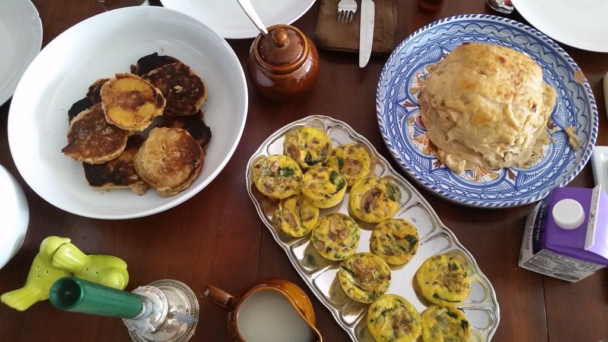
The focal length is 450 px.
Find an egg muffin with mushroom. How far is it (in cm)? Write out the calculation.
Location: (444, 279)
Endpoints: (420, 267), (468, 293)
Span in the image = sqrt((468 - 420)^2 + (293 - 267)^2) = 55 px
Actual span ≈ 6.6 cm
Depth = focal length * actual span / span in the image = 450 * 6.6 / 55 = 54.0 cm
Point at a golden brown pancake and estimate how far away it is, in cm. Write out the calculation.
Location: (94, 138)
Endpoints: (67, 133), (126, 142)
Span in the image = sqrt((126 - 67)^2 + (142 - 133)^2) = 60 px
Actual span ≈ 7.7 cm
Depth = focal length * actual span / span in the image = 450 * 7.7 / 60 = 57.8 cm
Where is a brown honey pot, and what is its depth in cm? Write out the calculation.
Location: (282, 63)
Endpoints: (282, 100), (283, 25)
Span in the image = sqrt((283 - 282)^2 + (100 - 25)^2) = 75 px
Actual span ≈ 10.1 cm
Depth = focal length * actual span / span in the image = 450 * 10.1 / 75 = 60.6 cm
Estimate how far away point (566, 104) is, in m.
0.649
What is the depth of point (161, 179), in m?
0.570
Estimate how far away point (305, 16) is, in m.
0.726
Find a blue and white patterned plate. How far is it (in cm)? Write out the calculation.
Location: (480, 179)
Endpoints: (379, 82), (592, 146)
Span in the image = sqrt((592 - 379)^2 + (146 - 82)^2) = 222 px
Actual span ≈ 31.7 cm
Depth = focal length * actual span / span in the image = 450 * 31.7 / 222 = 64.3 cm
